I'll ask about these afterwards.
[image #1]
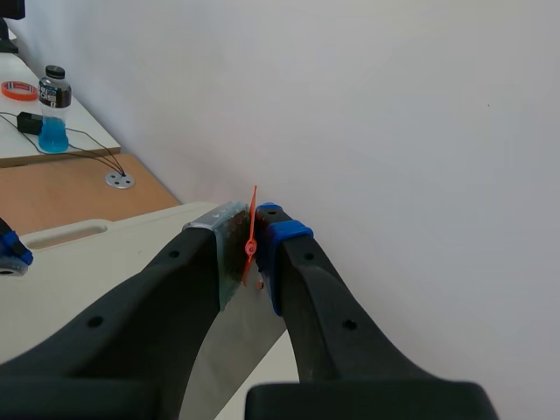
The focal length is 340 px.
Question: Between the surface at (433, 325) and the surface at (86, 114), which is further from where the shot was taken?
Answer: The surface at (86, 114), I'd say.

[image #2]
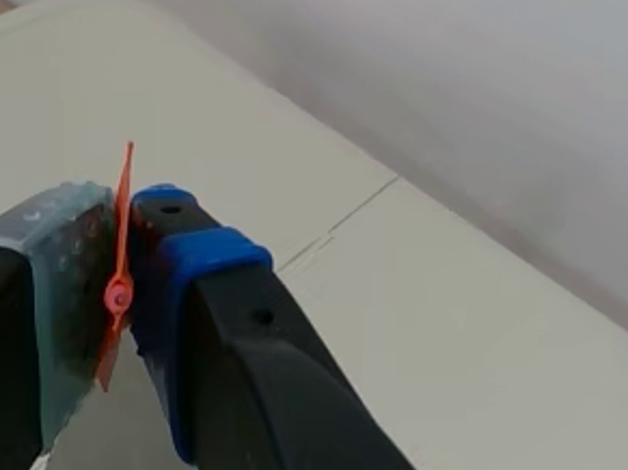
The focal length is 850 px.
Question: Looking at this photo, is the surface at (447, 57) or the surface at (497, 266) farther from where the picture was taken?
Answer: That's the surface at (447, 57).

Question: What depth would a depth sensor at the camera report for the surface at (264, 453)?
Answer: The camera is 7 cm from the surface at (264, 453).

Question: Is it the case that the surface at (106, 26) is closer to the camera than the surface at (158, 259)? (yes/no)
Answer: No.

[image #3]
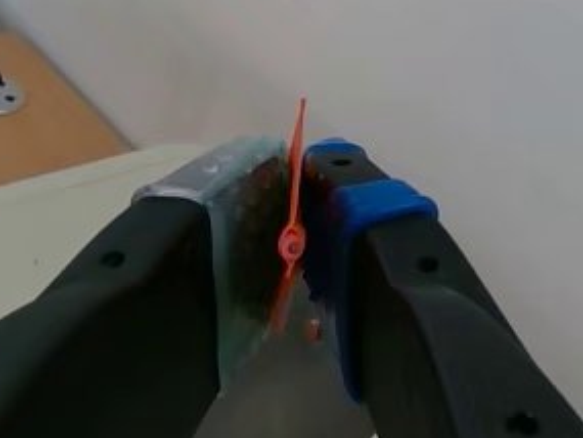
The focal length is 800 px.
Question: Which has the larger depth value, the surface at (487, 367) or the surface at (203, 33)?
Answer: The surface at (203, 33) is further.

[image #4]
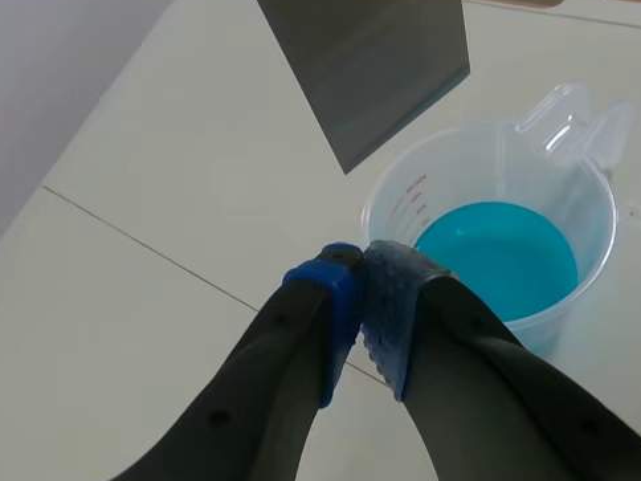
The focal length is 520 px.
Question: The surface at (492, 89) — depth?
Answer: I'd say 33 cm.

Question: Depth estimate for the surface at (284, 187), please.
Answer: Maybe 35 cm.

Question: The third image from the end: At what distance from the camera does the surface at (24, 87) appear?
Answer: The camera is 51 cm from the surface at (24, 87).

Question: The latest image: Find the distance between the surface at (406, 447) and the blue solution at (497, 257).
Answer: Somewhere around 10 cm.

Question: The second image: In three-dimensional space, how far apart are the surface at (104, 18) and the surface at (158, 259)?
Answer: Roughly 51 cm in a straight line.

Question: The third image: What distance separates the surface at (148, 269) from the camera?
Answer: That's 9 cm.

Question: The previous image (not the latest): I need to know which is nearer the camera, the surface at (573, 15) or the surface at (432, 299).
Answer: Going with the surface at (432, 299).

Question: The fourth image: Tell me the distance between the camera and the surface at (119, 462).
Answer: It's about 30 cm away.

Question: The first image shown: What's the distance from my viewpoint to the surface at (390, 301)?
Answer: About 66 cm from the camera.

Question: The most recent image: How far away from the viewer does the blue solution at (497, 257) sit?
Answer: Around 27 cm.

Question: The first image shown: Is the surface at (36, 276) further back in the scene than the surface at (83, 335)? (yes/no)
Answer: Yes.

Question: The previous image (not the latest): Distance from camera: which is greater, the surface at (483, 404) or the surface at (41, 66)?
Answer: The surface at (41, 66), by depth.

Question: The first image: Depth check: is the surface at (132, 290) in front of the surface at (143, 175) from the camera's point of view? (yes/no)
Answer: Yes.

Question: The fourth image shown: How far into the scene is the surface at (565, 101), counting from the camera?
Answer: It's 22 cm away.

